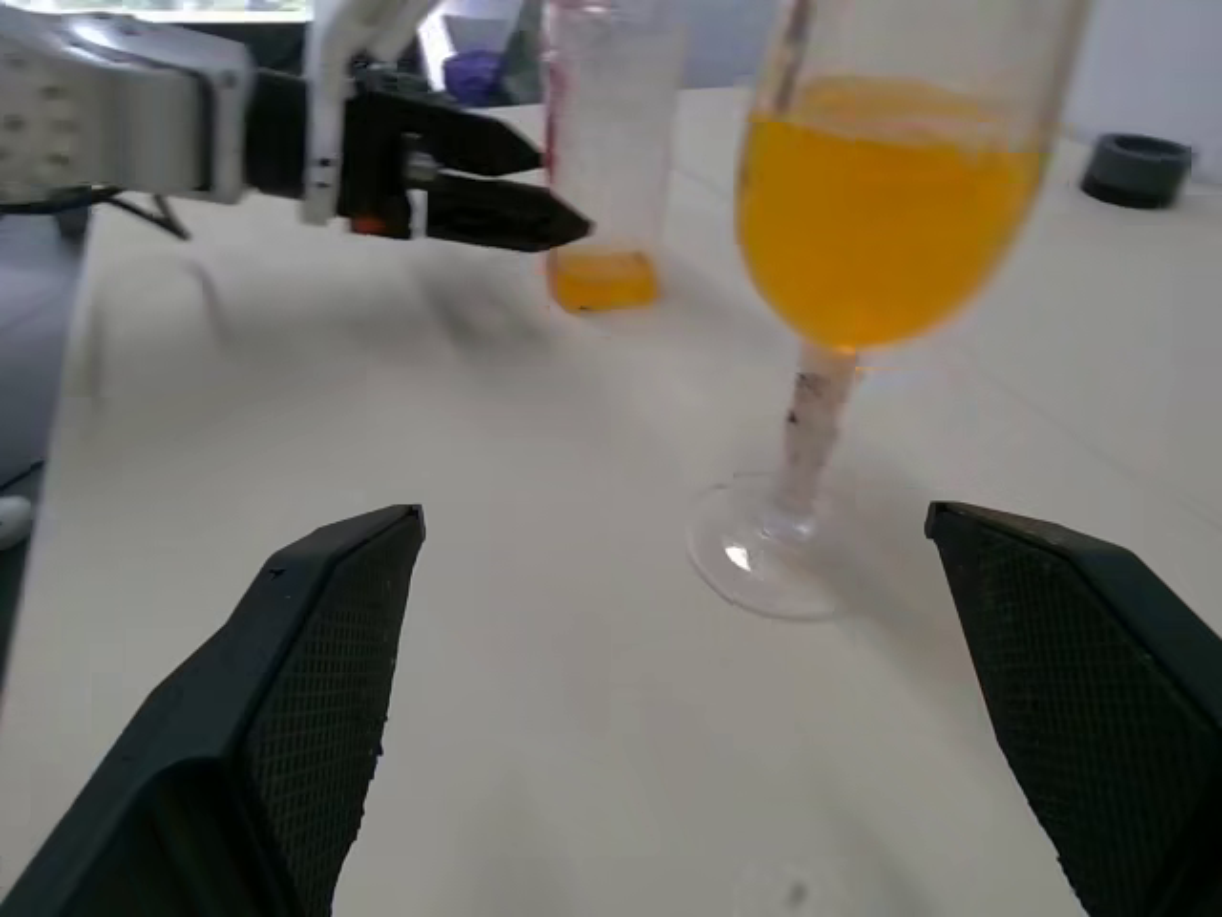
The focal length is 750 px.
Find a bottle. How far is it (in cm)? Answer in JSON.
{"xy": [613, 52], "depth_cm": 30.4}
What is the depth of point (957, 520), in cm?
9.6
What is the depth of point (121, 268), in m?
0.39
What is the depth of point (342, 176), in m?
0.30
